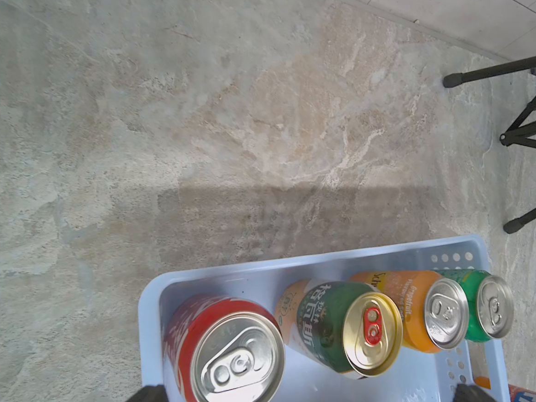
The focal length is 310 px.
Camera view: the green can at pixel (488, 294) left or right of the gripper?
Answer:
right
Would a 15 cm advance of the TCP along its approach vector fall short of the red can at pixel (225, 346)? Write 1 for yes and 0 for no.
Answer:
0
What's the fingertip-to-target distance if the target is the yellow-orange can at pixel (430, 300)?
Answer:
17.6 cm
Exercise: find the lateral displacement from the fingertips to the red can at pixel (225, 346).
Answer:
left 4.7 cm
